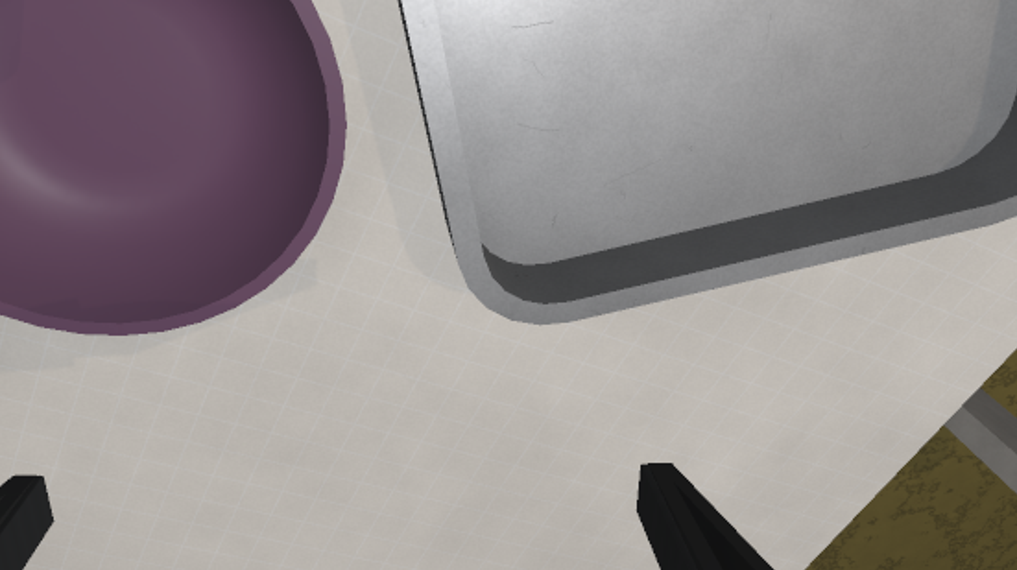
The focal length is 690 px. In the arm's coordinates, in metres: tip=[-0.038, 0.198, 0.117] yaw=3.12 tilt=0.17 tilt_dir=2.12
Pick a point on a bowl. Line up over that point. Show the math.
Bowl: pixel (65, 83)
Where the gripper would land: (341, 202)
Offset right in the image ≈ -0.052 m
Offset up in the image ≈ 0.031 m
Image right, in the arm's axes = (cos(yaw), sin(yaw)) = (cos(3.12), sin(3.12)) = (-1.000, 0.022)
Image up, in the arm's axes = (-sin(yaw), cos(yaw)) = (-0.022, -1.000)
Move = offset right * image right + offset up * image up = -0.052 * (-1.000, 0.022) + 0.031 * (-0.022, -1.000) = (0.051, -0.032) m
Target = tip + move = (-0.038, 0.198) + (0.051, -0.032) = (0.013, 0.166) m
Distance to move = sqrt(0.051^2 + (-0.032)^2) = 0.060 m
Lined up before the move (within 0.02 m)? 0.060 >= 0.02, so no
